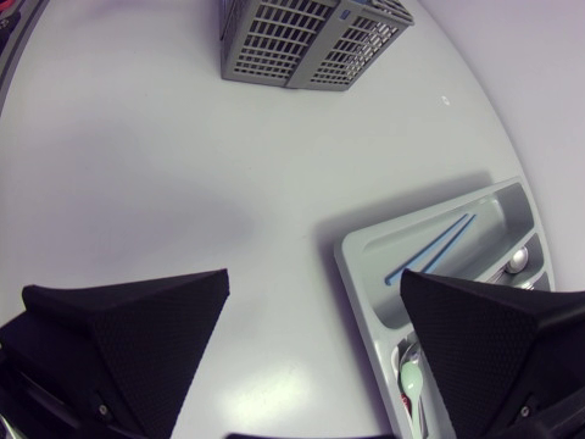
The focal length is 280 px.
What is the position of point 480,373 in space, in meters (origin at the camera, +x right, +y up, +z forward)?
(0.045, -0.039, 0.049)

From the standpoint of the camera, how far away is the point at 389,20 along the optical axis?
0.180 meters

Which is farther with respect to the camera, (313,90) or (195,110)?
(313,90)

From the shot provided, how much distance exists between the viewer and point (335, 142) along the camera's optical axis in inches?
10.29

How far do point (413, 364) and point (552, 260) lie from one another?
58.0 centimetres

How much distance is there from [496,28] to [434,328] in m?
0.764

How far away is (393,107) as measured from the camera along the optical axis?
1.044 feet

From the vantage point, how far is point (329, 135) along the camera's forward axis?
0.261 m

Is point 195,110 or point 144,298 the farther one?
point 195,110

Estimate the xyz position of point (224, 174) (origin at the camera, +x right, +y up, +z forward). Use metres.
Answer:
(-0.053, 0.034, 0.209)

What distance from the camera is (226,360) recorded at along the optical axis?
171mm

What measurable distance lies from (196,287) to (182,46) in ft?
0.845

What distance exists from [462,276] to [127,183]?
1.059 ft

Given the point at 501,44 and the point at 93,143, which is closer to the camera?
the point at 93,143

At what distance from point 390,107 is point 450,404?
333mm

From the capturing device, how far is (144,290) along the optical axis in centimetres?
6.1

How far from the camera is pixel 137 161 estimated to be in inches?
7.26

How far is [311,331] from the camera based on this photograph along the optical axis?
0.200 m

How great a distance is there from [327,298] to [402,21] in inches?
9.60

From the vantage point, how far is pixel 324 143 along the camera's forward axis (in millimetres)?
255

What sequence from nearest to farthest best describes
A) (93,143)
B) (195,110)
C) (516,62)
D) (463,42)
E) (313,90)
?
(93,143)
(195,110)
(313,90)
(516,62)
(463,42)

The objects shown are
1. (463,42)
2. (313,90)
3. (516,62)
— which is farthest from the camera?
(463,42)

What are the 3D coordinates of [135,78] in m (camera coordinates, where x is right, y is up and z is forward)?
(-0.146, 0.124, 0.199)
